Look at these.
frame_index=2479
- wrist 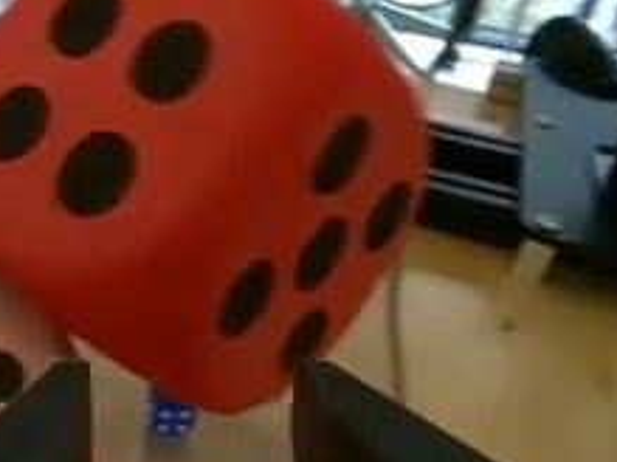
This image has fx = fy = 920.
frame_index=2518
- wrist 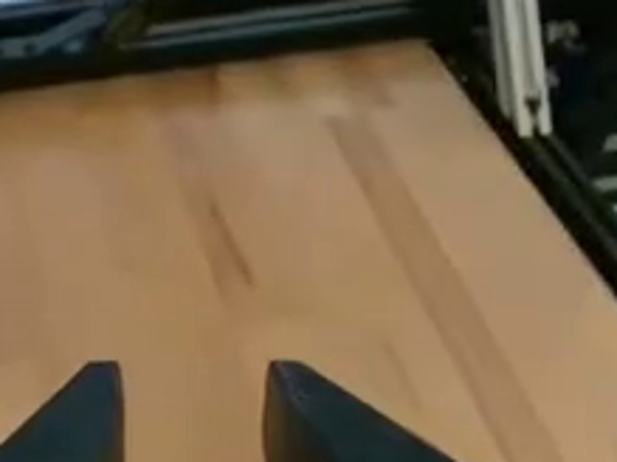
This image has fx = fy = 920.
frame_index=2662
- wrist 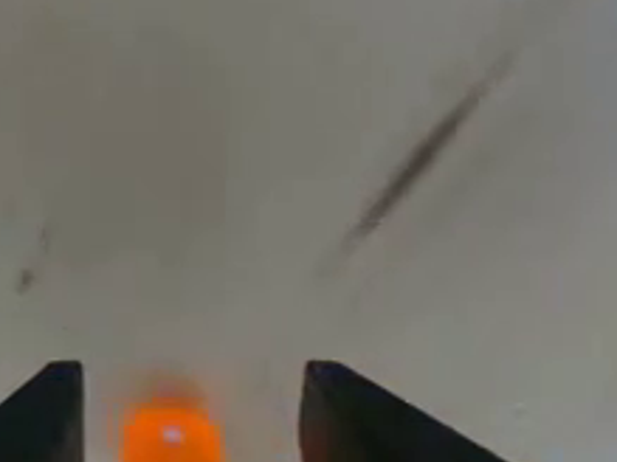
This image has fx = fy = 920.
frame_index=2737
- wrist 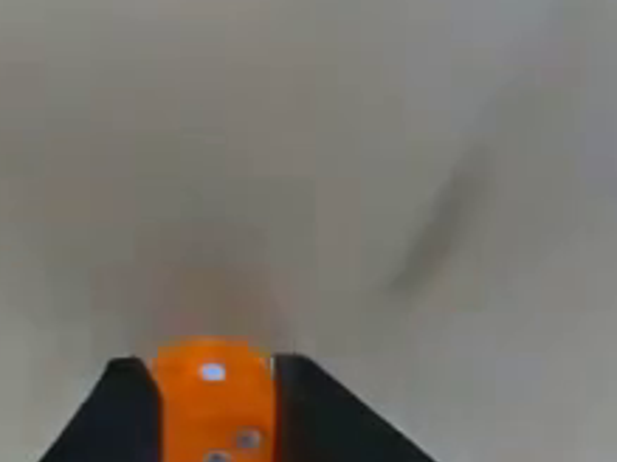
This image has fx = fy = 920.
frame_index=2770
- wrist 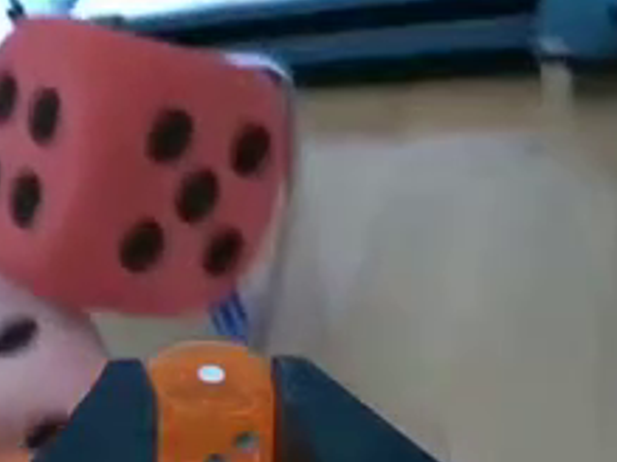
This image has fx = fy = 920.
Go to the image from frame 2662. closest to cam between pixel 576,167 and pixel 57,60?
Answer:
Pixel 57,60
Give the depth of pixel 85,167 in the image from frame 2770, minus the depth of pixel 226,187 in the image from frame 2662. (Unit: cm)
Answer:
9.4cm
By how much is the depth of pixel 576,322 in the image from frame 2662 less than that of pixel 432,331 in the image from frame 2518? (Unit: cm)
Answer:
29.4cm
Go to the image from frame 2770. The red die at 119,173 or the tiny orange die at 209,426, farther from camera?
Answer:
The red die
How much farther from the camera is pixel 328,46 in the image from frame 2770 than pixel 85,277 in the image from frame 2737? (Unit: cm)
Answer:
37.2cm
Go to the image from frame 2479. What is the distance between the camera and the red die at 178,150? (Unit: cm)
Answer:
16.4cm
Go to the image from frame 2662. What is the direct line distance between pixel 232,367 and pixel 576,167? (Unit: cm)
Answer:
6.8cm
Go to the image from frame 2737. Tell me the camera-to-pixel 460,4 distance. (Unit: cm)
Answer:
13.9cm
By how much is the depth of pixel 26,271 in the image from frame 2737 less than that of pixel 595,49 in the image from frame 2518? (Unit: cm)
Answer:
54.0cm
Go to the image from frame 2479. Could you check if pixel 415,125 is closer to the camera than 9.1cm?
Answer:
No
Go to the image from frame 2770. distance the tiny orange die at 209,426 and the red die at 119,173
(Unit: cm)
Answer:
16.2cm
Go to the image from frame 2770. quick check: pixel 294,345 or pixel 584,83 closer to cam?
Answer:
Pixel 294,345
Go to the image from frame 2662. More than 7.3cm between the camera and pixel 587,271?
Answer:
Yes
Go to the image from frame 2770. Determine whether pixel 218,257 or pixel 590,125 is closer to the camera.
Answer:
Pixel 218,257
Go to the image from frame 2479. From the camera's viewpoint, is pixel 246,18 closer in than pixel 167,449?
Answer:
Yes
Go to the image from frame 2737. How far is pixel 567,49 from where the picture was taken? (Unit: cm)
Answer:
14.4cm
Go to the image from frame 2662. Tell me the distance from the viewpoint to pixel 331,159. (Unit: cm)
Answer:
15.7cm
